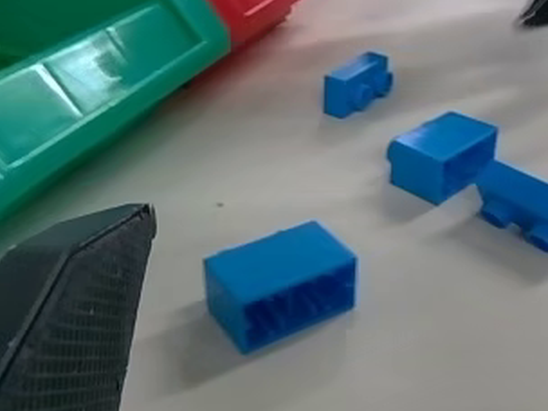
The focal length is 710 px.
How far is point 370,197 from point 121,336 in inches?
5.79

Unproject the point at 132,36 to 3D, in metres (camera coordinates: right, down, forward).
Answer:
(-0.045, -0.054, 0.231)

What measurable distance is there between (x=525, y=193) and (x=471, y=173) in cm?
2.8

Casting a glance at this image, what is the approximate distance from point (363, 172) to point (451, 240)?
46mm

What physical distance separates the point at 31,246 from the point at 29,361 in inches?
0.74

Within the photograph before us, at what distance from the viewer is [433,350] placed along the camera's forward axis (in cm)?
16.7

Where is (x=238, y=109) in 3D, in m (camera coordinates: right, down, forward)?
(-0.014, -0.038, 0.283)

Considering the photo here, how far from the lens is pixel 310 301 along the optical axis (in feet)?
0.576

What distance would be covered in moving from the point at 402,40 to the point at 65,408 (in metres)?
0.296

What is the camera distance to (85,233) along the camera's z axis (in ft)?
0.280

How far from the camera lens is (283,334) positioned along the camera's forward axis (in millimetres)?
174

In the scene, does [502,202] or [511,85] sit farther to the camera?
[511,85]

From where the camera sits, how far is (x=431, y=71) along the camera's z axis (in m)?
0.309

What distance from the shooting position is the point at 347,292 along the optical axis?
0.179 m

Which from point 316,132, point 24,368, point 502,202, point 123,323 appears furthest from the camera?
point 316,132

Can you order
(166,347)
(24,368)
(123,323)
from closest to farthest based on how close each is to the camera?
1. (24,368)
2. (123,323)
3. (166,347)

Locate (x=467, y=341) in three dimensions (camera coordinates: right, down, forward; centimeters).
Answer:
(4.7, 3.3, 16.9)

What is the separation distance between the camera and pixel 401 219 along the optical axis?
217 millimetres

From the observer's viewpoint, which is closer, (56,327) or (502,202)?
(56,327)

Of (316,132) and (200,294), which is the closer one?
(200,294)

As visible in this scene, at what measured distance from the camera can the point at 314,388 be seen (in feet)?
0.523

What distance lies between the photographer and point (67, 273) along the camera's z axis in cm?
7.5

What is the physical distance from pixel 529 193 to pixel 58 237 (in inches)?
6.16
